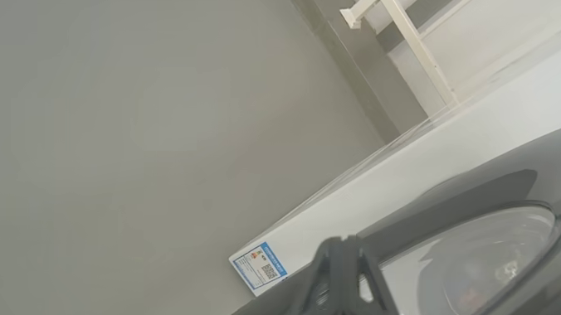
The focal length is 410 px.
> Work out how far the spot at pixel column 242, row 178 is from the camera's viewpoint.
It's roughly 85 centimetres from the lens.
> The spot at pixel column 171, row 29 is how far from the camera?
91 centimetres.
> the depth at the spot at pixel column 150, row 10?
That's 90 centimetres.
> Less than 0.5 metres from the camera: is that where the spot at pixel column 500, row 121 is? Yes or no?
yes
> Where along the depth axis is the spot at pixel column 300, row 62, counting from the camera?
It's 116 centimetres away.
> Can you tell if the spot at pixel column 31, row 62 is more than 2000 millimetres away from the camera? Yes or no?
no
